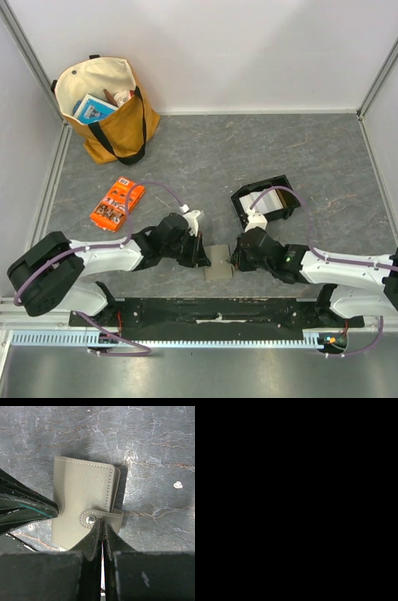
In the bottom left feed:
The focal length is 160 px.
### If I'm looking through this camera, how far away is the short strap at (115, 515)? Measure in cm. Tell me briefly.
From the viewpoint of this photo, the short strap at (115, 515) is 15.1 cm away.

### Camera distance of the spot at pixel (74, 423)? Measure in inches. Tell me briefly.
From the viewpoint of this photo, the spot at pixel (74, 423) is 6.7 in away.

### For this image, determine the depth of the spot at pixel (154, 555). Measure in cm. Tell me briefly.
Seen from the camera, the spot at pixel (154, 555) lies at a depth of 3.3 cm.

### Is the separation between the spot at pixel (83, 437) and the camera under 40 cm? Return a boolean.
true

